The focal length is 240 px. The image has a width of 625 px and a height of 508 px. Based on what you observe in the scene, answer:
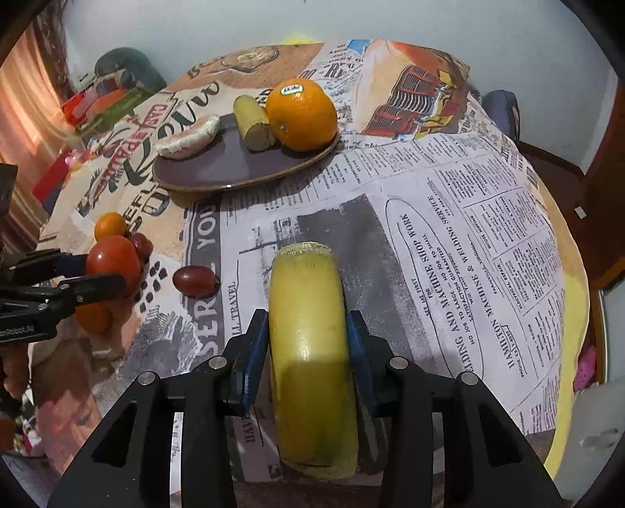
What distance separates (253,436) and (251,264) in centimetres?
10.4

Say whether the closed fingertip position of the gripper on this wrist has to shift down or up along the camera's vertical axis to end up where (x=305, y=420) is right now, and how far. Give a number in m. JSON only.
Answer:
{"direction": "down", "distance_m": 0.027}

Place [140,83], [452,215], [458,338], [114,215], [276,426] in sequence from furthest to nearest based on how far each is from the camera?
[140,83]
[114,215]
[452,215]
[458,338]
[276,426]

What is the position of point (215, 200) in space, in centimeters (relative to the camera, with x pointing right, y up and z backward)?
(-7.4, 4.9, -18.8)

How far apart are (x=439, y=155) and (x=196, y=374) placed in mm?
235

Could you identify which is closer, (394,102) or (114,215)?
(114,215)

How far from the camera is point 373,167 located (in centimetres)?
18.2

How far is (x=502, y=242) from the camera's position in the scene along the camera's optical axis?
131 mm

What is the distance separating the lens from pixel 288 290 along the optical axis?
4.21 inches

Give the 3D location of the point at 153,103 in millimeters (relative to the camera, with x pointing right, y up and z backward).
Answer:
(-316, 324, -350)

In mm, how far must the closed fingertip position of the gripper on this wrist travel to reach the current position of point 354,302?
29

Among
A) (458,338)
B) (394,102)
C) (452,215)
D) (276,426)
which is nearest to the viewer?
(276,426)

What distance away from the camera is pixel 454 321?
4.43 inches

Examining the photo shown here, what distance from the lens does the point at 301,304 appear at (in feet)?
0.336

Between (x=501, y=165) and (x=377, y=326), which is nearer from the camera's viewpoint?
(x=377, y=326)

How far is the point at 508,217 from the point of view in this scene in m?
0.141

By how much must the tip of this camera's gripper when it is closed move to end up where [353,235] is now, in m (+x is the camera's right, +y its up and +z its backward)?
(0.030, 0.052, -0.024)

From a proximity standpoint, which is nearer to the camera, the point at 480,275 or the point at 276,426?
the point at 276,426

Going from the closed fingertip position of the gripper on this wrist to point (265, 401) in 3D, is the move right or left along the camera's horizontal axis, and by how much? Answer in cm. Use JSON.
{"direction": "left", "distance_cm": 2.1}

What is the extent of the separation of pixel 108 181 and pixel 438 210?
1.295 ft

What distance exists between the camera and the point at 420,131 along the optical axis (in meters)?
0.203

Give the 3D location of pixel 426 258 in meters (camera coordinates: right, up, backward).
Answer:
(0.075, 0.001, -0.136)

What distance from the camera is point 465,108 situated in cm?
22.8

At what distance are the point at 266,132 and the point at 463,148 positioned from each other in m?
0.193

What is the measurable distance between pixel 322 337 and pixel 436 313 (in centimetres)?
6.9

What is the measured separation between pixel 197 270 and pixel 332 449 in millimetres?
122

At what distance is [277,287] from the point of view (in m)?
0.111
